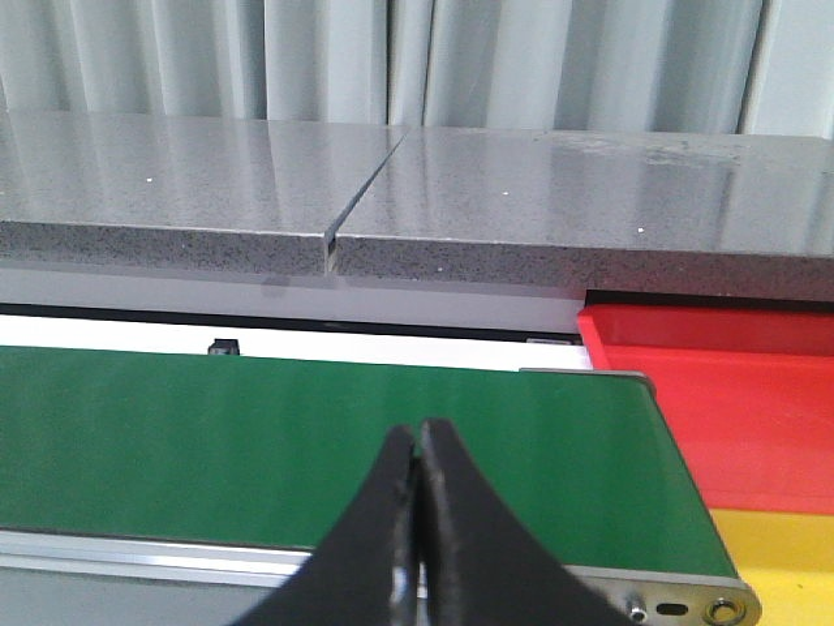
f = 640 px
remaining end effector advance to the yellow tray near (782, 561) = 170 millimetres.
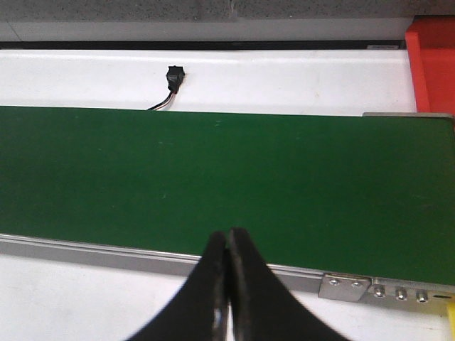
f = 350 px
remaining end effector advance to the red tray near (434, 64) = 357 millimetres.
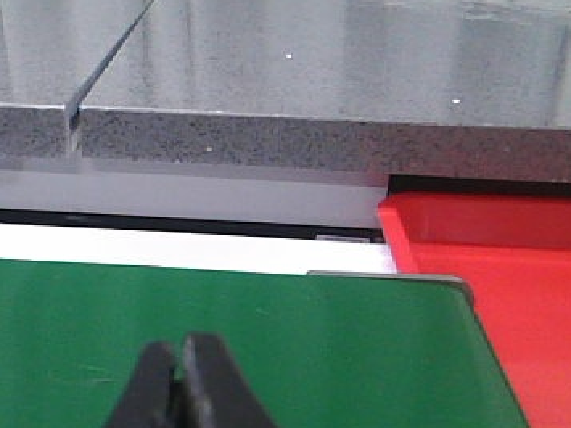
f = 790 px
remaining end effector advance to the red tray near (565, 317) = 333 millimetres.
